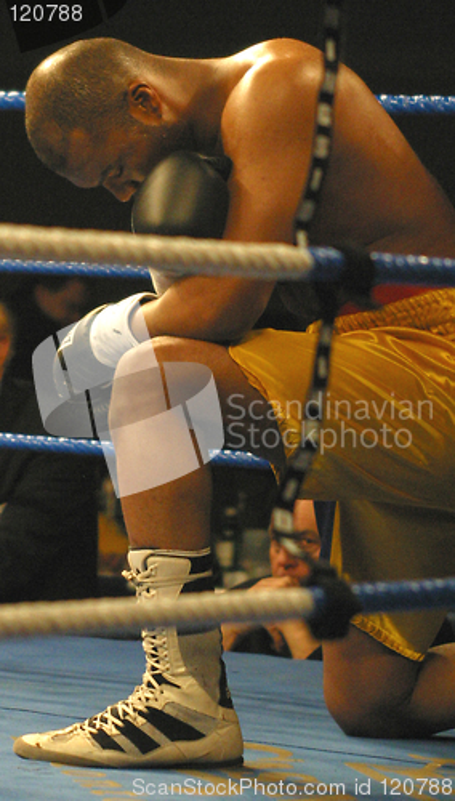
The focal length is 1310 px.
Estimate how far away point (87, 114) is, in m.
1.986
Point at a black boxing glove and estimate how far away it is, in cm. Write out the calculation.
Location: (85, 369)
Opposite edges: (50, 433), (132, 295)
Size in pixels = sqrt((132 - 50)**2 + (433 - 295)**2) = 161 px
Real size ~ 25.4 cm
Depth = focal length * real size / size in pixels = 1310 * 25.4 / 161 = 206.7 cm
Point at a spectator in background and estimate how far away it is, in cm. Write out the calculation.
Location: (279, 580)
Opposite edges: (263, 652), (310, 502)
Size in pixels = sqrt((310 - 263)**2 + (652 - 502)**2) = 157 px
Real size ~ 38.1 cm
Depth = focal length * real size / size in pixels = 1310 * 38.1 / 157 = 317.9 cm
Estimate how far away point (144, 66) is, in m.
2.026
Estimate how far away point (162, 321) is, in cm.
187.4
